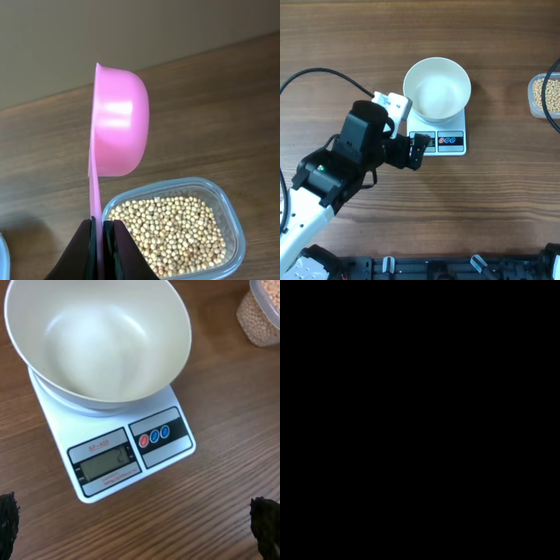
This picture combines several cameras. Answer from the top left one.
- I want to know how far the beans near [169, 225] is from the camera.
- It's about 0.331 m away.
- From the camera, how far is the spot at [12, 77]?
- Around 0.479 m.
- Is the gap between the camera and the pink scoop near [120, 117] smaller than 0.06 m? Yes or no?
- no
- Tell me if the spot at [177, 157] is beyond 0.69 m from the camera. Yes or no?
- no
